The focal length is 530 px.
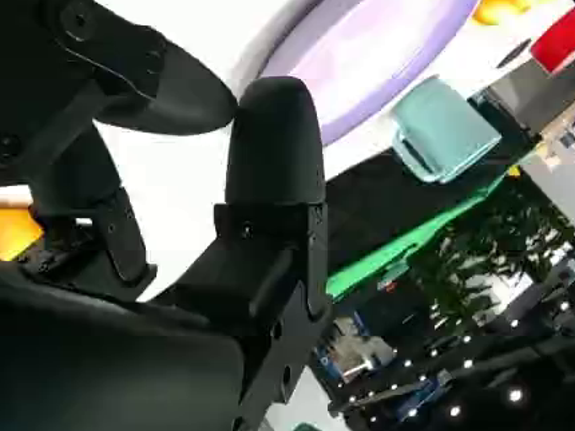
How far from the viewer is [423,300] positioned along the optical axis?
168.91 inches

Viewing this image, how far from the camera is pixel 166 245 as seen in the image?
49.9 cm

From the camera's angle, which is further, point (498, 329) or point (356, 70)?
point (498, 329)

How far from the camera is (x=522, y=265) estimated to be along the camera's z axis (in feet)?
13.92

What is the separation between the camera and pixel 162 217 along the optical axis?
0.42 metres

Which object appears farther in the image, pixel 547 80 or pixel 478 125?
pixel 547 80

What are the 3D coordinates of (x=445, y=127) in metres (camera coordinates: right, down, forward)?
(0.163, -0.091, 0.553)

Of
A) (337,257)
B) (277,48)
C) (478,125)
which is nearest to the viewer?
(277,48)

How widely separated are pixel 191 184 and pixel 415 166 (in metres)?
0.27

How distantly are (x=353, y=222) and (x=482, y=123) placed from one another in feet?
1.61

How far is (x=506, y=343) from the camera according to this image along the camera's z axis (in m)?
4.47

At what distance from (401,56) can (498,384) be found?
460.8cm

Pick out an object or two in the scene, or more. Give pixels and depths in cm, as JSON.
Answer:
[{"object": "plate", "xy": [387, 20], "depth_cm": 36.1}]

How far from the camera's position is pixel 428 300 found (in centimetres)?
428.6

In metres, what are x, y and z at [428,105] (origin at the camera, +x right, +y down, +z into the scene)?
(0.147, -0.116, 0.561)

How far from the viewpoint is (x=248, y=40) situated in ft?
0.91

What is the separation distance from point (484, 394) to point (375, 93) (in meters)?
4.61

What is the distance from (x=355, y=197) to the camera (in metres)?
1.05
